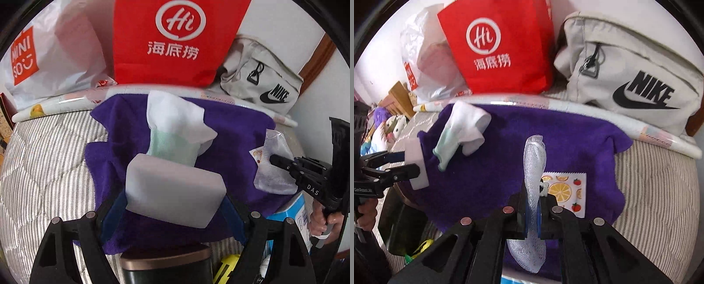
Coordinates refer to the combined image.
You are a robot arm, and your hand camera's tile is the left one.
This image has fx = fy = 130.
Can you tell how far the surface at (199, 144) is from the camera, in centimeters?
17.5 cm
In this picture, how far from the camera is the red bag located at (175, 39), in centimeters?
17.6 cm
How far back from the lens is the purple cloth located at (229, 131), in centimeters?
24.3 cm
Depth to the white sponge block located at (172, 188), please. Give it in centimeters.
9.8 cm
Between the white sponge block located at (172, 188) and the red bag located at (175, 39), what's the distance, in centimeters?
23.9 cm
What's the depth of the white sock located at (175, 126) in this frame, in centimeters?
17.6 cm
